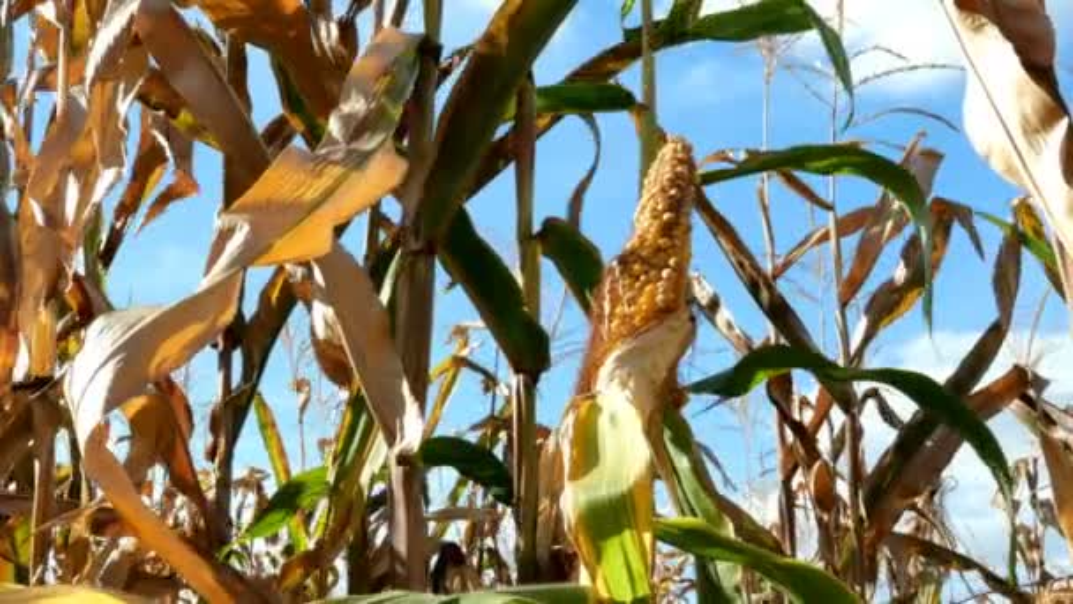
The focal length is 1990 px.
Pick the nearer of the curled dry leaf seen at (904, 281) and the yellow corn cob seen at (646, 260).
yellow corn cob
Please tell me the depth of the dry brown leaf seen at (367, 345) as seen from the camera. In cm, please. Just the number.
110
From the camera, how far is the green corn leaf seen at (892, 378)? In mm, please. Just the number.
1326
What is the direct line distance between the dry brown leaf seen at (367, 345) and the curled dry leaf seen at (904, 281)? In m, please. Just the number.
0.72
